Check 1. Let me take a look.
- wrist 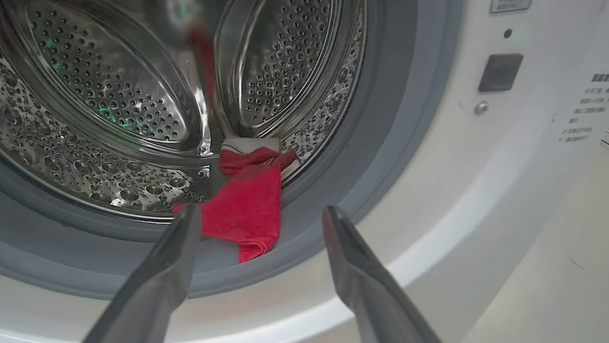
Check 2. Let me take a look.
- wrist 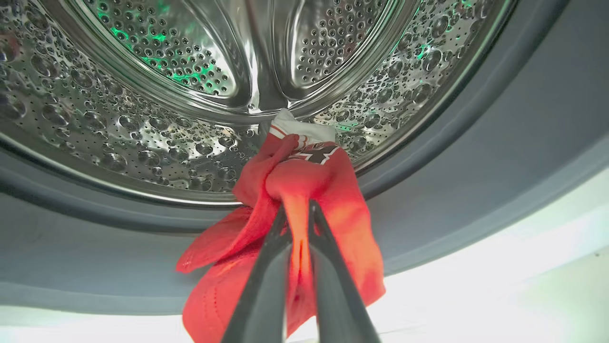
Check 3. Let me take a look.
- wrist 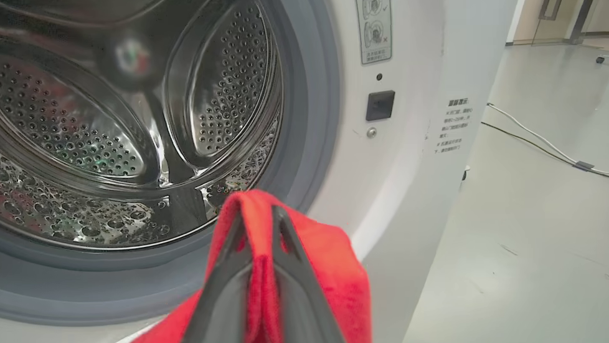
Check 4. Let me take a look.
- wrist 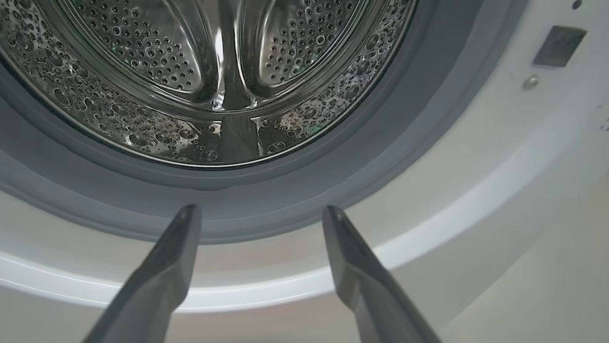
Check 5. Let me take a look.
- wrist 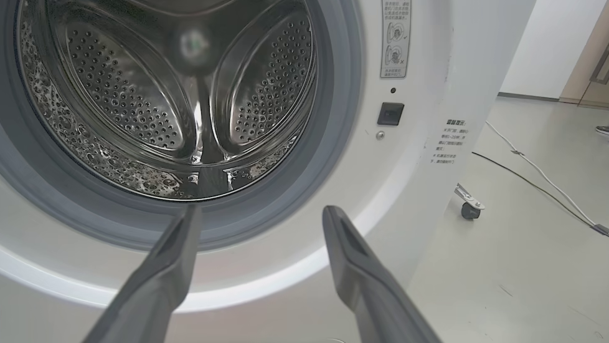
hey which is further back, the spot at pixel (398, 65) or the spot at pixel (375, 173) The spot at pixel (375, 173).
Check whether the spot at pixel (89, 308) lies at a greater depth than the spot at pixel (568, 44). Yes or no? no
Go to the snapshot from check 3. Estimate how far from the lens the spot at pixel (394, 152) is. Somewhere near 0.248 metres.
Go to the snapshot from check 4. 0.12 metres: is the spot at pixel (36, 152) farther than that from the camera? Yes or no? yes
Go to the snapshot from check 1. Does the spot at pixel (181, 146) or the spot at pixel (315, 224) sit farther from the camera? It would be the spot at pixel (181, 146).
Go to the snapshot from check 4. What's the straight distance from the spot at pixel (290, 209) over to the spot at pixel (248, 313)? approx 0.131 metres
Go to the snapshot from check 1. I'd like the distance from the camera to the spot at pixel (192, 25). Estimated at 0.433 metres.
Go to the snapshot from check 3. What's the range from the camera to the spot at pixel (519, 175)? 1.125 metres, roughly.
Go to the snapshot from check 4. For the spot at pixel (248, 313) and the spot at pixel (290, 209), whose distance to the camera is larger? The spot at pixel (248, 313), by depth.
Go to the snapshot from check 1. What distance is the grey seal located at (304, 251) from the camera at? Estimated at 0.229 metres.
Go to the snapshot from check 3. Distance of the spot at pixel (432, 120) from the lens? 0.234 metres or so.
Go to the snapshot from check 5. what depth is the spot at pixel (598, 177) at Depth: 1.671 metres.
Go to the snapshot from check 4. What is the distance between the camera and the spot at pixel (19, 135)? 0.167 metres.
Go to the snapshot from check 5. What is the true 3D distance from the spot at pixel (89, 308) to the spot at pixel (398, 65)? approx 0.396 metres
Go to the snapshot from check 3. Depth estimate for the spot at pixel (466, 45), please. 0.215 metres from the camera.
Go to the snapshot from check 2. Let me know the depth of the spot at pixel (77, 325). Roughly 0.154 metres.
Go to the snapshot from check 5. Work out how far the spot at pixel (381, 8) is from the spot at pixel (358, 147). roughly 0.118 metres
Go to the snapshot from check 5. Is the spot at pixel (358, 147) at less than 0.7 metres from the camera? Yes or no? yes
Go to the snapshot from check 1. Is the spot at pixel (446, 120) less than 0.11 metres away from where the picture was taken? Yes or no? no
